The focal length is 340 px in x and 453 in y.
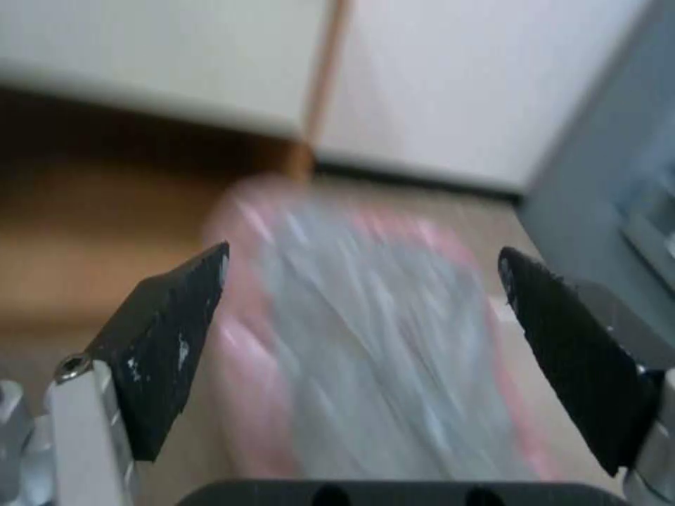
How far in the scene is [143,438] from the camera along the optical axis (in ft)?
0.253

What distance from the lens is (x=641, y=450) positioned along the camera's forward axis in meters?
0.068

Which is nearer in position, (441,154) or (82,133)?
(82,133)

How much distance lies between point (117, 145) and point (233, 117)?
15.42 inches

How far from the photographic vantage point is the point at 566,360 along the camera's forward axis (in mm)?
85

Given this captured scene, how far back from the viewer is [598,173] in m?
0.866

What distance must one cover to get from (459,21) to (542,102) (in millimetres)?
312

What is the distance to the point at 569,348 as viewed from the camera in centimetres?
8.4

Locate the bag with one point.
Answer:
(366,351)

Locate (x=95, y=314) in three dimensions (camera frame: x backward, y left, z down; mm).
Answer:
(-406, 289, 56)

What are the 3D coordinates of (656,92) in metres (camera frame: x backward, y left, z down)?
(-0.757, -0.712, -0.267)

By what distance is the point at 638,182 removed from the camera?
2.567 feet

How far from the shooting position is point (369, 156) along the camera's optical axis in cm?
75.2

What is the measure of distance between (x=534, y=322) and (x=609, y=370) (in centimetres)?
2.4

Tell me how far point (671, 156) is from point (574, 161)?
198 millimetres

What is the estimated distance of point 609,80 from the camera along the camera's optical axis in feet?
2.739

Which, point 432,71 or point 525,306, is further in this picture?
point 432,71

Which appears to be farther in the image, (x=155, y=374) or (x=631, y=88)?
(x=631, y=88)
